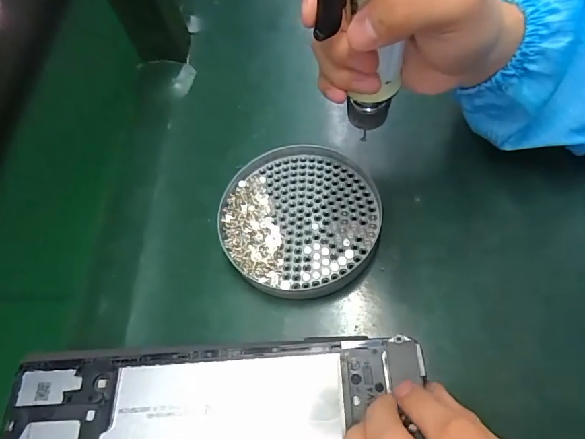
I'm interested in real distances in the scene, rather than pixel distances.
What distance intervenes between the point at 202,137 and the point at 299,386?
0.223 metres

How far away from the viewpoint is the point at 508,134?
277 millimetres

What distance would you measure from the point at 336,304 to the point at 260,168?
0.120 meters

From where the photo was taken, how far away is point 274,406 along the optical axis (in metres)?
0.228

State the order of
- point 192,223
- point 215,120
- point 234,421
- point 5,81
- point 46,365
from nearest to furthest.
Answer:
point 234,421
point 46,365
point 192,223
point 215,120
point 5,81

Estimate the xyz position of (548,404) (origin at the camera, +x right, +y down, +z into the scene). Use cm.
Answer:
(15.0, 10.8, 24.0)

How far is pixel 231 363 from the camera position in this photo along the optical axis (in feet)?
0.798

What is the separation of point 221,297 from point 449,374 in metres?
0.157

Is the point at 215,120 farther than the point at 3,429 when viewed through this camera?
Yes

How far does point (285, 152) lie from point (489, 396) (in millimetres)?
215

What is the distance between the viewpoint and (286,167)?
1.057ft

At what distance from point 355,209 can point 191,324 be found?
0.138 metres

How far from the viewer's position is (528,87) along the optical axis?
0.239 m

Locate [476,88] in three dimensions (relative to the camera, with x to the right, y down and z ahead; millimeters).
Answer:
(113, -80, 251)

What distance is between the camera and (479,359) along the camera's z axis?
255 mm

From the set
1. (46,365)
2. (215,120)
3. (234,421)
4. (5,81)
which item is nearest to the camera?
(234,421)

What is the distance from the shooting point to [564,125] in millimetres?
259

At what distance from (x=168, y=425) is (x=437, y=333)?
0.557 ft

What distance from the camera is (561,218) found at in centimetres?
28.7

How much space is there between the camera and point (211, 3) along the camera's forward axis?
0.450 metres

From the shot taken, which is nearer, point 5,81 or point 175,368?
point 175,368

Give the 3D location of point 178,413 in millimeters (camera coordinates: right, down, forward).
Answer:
(-64, 109, 234)

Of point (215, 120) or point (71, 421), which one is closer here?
point (71, 421)
